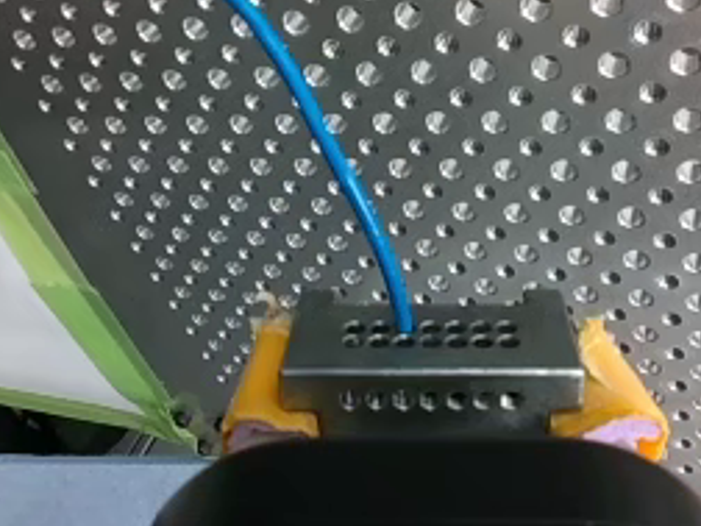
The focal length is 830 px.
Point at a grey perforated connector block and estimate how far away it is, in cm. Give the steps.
Pixel: (474, 377)
Edge pixels: (284, 366), (579, 362)
Span in the image = √((579 − 284)² + (366 − 362)²) = 295 px
Actual span ≈ 4.3 cm
Distance = focal length × actual span ÷ span in the image = 830 × 4.3 ÷ 295 = 12.1 cm
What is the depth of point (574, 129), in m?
0.265
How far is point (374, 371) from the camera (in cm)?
12.0
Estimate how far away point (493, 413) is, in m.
0.123
